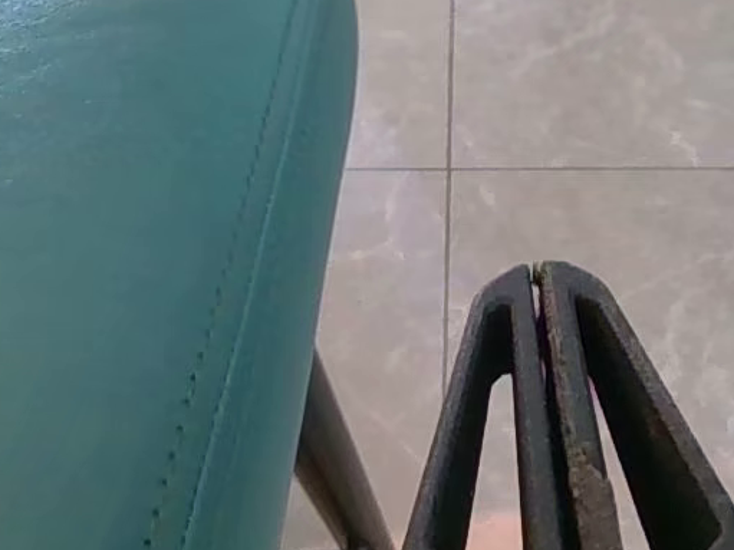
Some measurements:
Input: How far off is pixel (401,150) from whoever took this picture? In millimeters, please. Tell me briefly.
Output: Maybe 1147 millimeters.
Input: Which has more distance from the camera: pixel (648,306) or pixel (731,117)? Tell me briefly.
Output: Pixel (731,117) is deeper.
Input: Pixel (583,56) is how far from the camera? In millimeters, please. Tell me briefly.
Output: It's about 1260 millimeters away.
